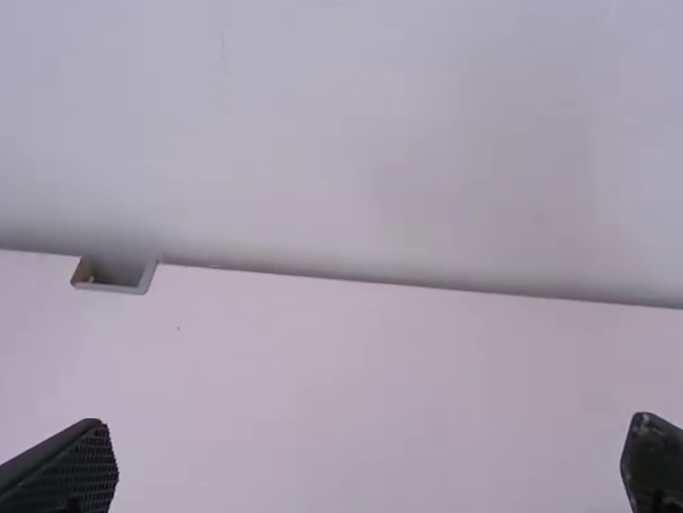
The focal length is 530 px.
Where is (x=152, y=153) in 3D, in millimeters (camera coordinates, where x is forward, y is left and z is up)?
(387, 136, 74)

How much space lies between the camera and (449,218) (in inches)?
16.05

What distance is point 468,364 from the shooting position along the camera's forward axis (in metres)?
0.408

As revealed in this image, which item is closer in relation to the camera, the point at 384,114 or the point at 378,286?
the point at 384,114

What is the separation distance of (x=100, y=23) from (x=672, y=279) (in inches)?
18.37

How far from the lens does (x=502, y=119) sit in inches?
12.93

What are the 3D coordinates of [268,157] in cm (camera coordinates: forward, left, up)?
(37.8, 5.1, 7.0)

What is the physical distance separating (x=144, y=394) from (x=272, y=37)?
0.865 feet

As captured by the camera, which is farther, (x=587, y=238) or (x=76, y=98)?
(x=587, y=238)

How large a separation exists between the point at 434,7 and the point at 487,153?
0.110 metres

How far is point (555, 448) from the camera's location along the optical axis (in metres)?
0.370

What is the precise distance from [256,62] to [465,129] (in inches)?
5.39

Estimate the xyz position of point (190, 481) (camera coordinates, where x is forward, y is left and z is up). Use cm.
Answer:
(35.6, 10.0, -14.9)

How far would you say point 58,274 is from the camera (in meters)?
0.454

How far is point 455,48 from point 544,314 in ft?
0.797

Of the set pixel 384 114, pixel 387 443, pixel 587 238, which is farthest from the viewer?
pixel 587 238

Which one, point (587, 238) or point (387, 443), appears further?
point (587, 238)

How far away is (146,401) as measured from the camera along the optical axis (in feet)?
1.272

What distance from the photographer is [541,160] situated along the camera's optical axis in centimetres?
35.1

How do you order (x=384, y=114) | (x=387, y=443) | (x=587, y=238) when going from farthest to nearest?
(x=587, y=238) → (x=387, y=443) → (x=384, y=114)

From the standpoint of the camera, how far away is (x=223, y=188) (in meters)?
0.409

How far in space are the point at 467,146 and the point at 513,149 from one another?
0.031 meters

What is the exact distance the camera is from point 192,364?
406 mm
